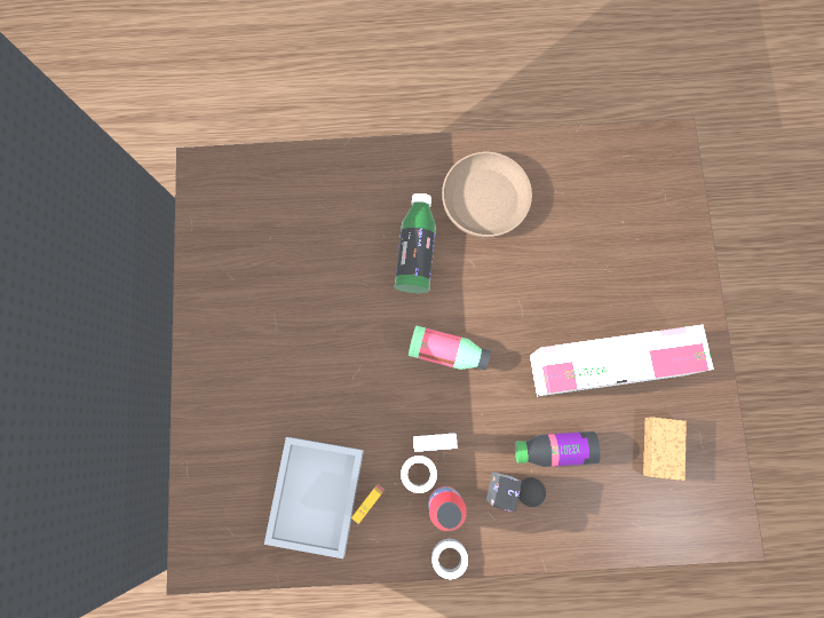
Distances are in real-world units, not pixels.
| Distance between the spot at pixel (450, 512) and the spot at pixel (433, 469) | 118 millimetres |
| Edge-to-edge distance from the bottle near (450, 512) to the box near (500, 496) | 35 millimetres |
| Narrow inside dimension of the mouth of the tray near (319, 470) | 94 millimetres |
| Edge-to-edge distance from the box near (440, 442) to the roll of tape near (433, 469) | 9 millimetres |
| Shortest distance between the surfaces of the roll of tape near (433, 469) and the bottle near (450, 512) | 6 millimetres |
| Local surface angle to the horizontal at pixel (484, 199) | 0 deg |
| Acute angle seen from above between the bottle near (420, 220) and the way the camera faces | 10 deg |
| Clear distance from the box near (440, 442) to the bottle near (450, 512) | 54 millimetres |
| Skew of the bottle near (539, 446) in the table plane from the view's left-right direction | 4 deg |
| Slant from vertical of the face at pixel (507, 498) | 90 deg |
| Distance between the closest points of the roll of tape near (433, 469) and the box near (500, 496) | 76 millimetres |
